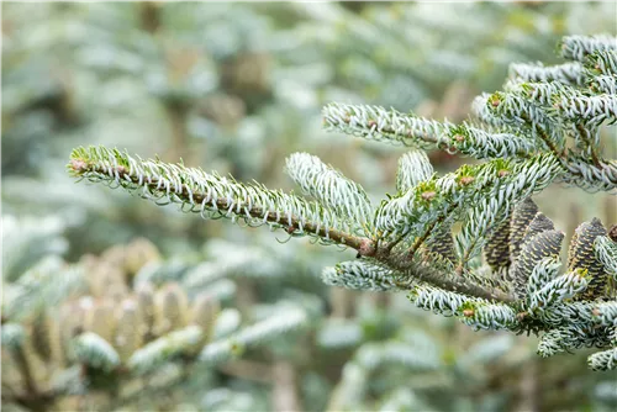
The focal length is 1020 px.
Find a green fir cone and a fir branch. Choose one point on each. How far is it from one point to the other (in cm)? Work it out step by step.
Green fir cone: pixel (589, 258), depth: about 65.5 cm
Fir branch: pixel (211, 194), depth: about 61.9 cm
Difference in the image plane: about 24.3 cm
Depth difference = 65.5 - 61.9 = 3.6 cm
Distance = sqrt(difference in the image plane^2 + depth difference^2) = sqrt(24.3^2 + 3.6^2) = 24.6 cm
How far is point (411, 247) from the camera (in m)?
0.652
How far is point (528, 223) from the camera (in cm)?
69.9
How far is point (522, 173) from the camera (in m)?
0.615
